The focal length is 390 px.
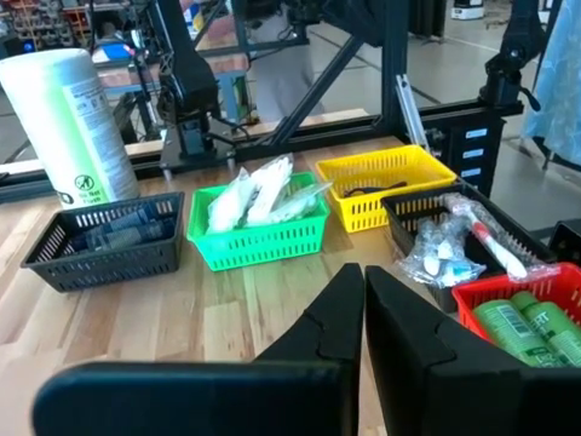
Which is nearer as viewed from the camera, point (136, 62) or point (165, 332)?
point (165, 332)

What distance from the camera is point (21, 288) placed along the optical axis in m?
0.48

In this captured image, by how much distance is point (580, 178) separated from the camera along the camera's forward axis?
6.904 feet

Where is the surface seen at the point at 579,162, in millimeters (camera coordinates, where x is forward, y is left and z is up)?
(2118, -1676, 321)

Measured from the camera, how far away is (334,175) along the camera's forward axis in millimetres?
548

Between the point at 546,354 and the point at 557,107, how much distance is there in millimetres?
2666

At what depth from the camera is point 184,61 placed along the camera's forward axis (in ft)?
2.02

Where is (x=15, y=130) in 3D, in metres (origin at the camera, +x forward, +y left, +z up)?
(3.889, 2.558, 0.819)

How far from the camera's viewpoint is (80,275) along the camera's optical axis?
44.1 centimetres

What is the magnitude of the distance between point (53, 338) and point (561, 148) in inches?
108.32

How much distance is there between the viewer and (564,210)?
1859mm

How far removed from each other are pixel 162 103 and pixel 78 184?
0.604 ft

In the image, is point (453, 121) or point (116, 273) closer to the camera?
point (116, 273)

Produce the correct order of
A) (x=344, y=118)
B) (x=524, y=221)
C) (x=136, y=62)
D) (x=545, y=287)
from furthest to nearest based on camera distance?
(x=524, y=221), (x=136, y=62), (x=344, y=118), (x=545, y=287)

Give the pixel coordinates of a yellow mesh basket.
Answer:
[375, 182]

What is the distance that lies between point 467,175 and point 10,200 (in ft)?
2.76

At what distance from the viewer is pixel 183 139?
69.1 cm

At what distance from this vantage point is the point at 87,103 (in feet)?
1.76
